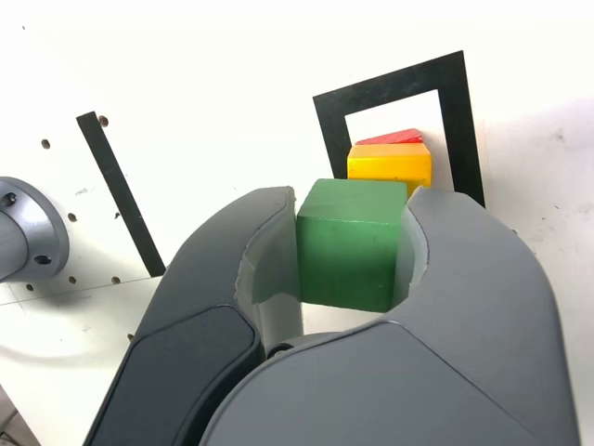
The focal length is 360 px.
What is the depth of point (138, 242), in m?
0.324
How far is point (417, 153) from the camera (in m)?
0.174
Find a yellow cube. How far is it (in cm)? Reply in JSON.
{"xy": [390, 166], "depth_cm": 17.4}
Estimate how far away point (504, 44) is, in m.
0.215
